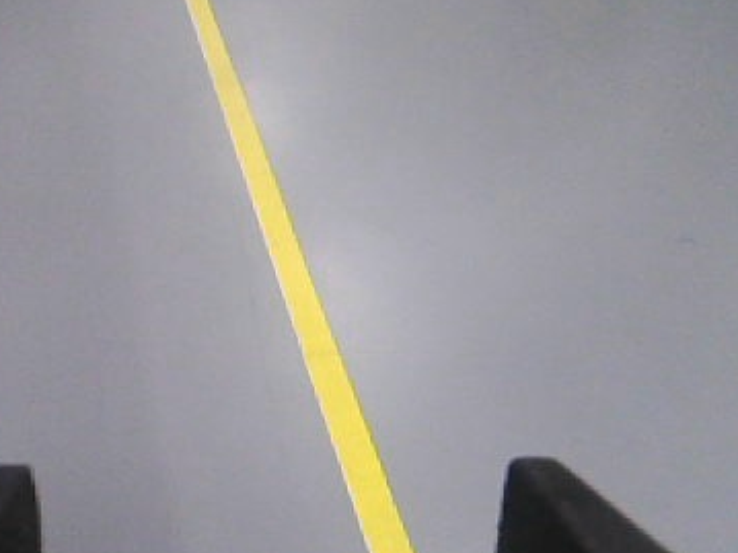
130 cm — is the spot at (706, 9) closer than that to the camera? No
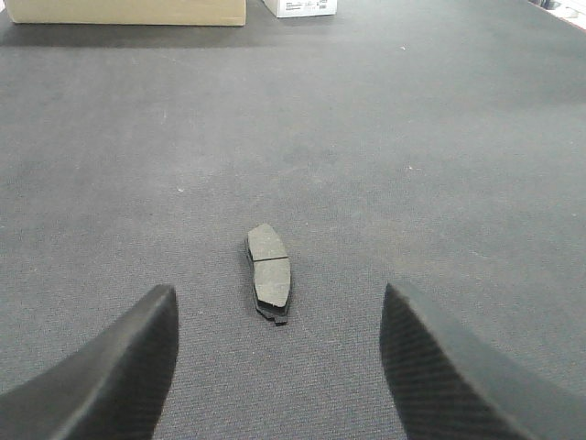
60 cm — is the spot at (542, 348) closer than that to the camera? Yes
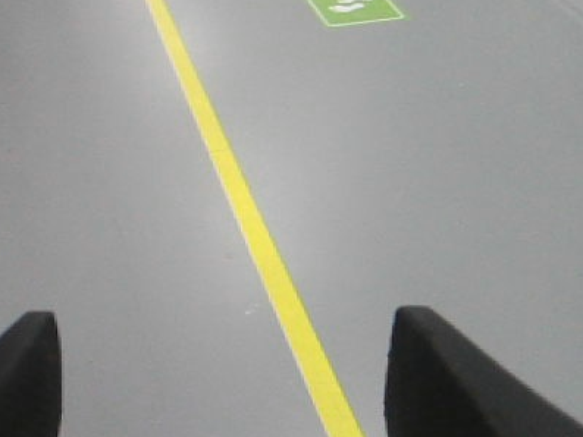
140 cm — is the spot at (323, 74) closer than that to the camera? No
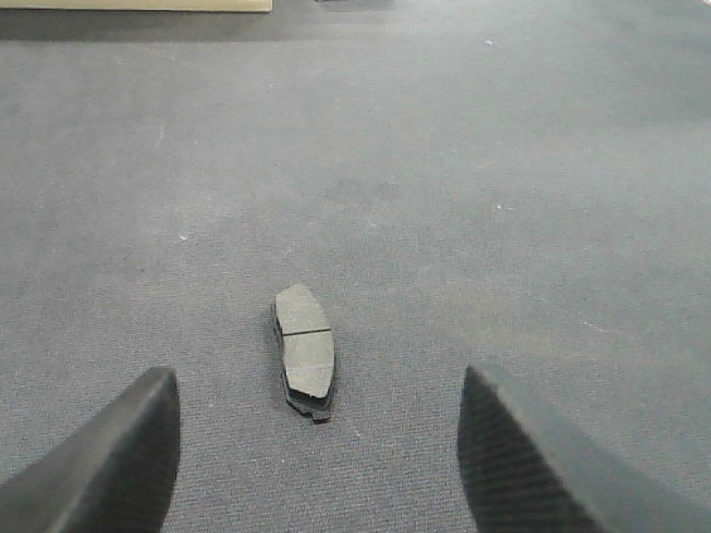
140 cm — is the spot at (269, 85) closer than that to the camera? Yes
